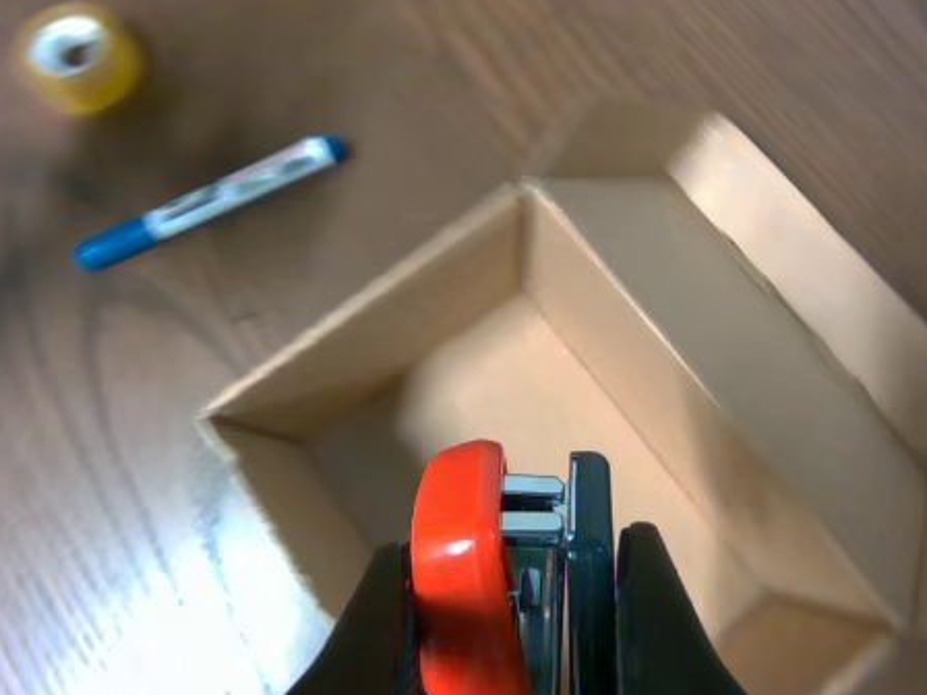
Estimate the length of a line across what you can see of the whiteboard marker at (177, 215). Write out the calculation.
Real span ≈ 14.7 cm
Edges: (76, 262), (342, 141)
Span in pixels = √((342 − 76)² + (262 − 141)²) = 292 px
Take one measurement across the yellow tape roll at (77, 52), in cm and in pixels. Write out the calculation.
Real span ≈ 5.5 cm
Edges: (39, 92), (119, 23)
Span in pixels = √((119 − 39)² + (92 − 23)²) = 106 px
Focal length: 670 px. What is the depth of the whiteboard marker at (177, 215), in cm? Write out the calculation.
Depth = focal length × real span / span in pixels = 670 × 14.7 / 292 = 33.7 cm
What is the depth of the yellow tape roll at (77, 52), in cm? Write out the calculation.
Depth = focal length × real span / span in pixels = 670 × 5.5 / 106 = 34.8 cm
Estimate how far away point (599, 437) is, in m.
0.319
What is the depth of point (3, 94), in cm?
36.8
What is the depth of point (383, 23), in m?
0.378
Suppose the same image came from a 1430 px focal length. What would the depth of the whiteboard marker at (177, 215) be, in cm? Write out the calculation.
Depth = focal length × real span / span in pixels = 1430 × 14.7 / 292 = 72.0 cm
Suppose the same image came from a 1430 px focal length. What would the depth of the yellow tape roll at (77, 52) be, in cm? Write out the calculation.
Depth = focal length × real span / span in pixels = 1430 × 5.5 / 106 = 74.2 cm
